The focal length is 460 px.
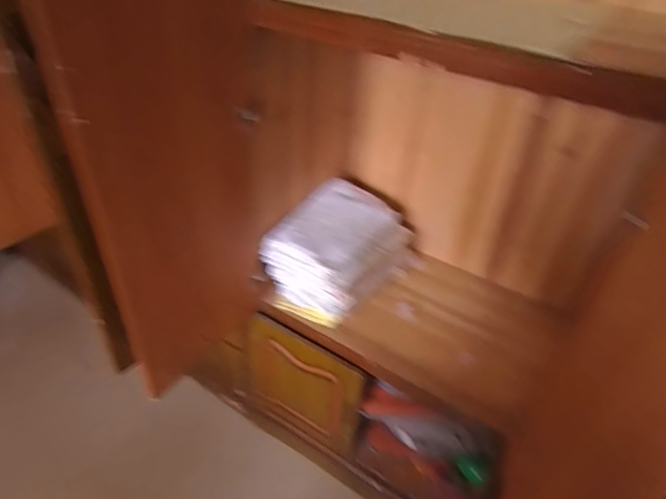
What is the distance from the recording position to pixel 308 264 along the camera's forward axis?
1068 mm

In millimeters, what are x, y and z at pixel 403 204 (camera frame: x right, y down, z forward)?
(202, -128, 1325)

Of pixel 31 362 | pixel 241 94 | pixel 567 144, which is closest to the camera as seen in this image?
pixel 241 94

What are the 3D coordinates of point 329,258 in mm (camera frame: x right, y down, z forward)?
(-9, 20, 1075)

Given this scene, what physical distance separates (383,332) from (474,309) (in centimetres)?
26.2

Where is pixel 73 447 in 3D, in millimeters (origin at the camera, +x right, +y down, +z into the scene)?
(-1008, 768, 1797)

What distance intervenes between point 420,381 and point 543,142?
0.61m

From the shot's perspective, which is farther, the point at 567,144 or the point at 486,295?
the point at 486,295

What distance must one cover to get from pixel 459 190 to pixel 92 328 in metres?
1.60

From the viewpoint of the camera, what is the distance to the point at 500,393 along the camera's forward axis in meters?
1.03

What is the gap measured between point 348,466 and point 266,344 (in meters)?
0.44

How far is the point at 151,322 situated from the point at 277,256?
0.40 metres

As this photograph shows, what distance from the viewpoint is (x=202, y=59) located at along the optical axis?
788 mm

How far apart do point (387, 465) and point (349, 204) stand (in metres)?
0.75

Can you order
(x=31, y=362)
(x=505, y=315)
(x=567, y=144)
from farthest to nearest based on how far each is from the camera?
(x=31, y=362), (x=505, y=315), (x=567, y=144)

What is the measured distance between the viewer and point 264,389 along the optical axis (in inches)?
55.87

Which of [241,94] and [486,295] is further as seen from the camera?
[486,295]

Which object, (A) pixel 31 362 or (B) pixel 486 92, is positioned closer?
(B) pixel 486 92

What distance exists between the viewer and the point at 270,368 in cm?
137.1

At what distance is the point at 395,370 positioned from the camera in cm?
108.3

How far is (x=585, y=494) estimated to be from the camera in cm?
51.7

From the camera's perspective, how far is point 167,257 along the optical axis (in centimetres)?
111.6

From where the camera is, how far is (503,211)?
1197 millimetres
